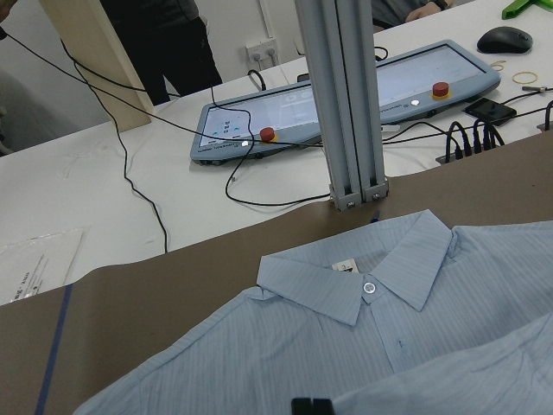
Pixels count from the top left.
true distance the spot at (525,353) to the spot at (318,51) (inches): 12.5
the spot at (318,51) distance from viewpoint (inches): 14.3
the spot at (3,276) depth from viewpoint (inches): 29.0
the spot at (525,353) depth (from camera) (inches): 13.2
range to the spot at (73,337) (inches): 18.2
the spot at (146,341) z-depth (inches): 17.2
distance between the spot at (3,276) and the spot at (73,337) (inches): 15.2
